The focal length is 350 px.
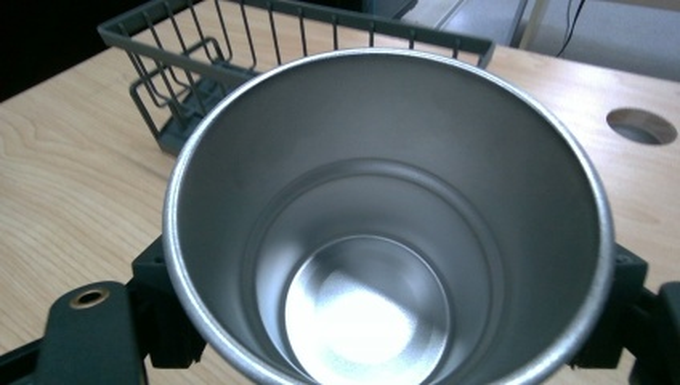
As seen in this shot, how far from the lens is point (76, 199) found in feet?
0.88

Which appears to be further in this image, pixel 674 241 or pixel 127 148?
pixel 127 148

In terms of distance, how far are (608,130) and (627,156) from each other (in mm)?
30

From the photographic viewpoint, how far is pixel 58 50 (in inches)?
32.60

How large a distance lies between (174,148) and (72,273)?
0.369 feet

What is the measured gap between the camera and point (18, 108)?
1.157ft

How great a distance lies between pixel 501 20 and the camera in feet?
5.93

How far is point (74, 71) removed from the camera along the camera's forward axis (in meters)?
0.39

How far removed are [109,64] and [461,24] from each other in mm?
1798

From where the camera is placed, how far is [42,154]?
0.30 m

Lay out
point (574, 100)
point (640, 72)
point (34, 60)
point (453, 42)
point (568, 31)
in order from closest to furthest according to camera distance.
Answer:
point (453, 42) < point (574, 100) < point (34, 60) < point (640, 72) < point (568, 31)

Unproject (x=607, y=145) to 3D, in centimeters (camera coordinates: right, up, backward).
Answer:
(21.3, 3.7, -27.6)

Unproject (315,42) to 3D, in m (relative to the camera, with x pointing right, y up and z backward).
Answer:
(-0.029, 0.176, -0.410)

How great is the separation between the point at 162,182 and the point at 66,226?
71 mm

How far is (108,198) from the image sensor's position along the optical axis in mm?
267

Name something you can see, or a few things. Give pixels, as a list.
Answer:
- steel cup (385, 241)

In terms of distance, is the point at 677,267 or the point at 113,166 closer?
the point at 677,267

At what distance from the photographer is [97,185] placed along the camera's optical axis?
0.28 m
